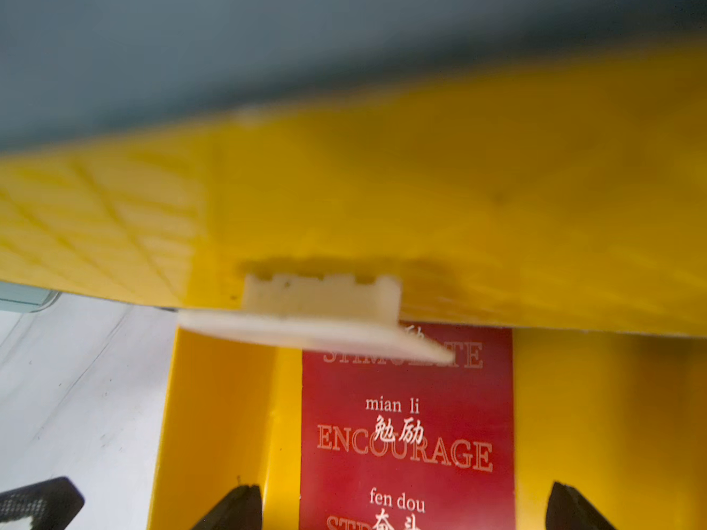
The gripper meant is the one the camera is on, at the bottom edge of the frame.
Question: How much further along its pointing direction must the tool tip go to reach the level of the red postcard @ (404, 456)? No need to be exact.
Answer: 5 cm.

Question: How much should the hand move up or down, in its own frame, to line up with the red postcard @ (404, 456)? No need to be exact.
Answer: 4 cm down.

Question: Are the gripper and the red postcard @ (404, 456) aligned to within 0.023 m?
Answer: No.

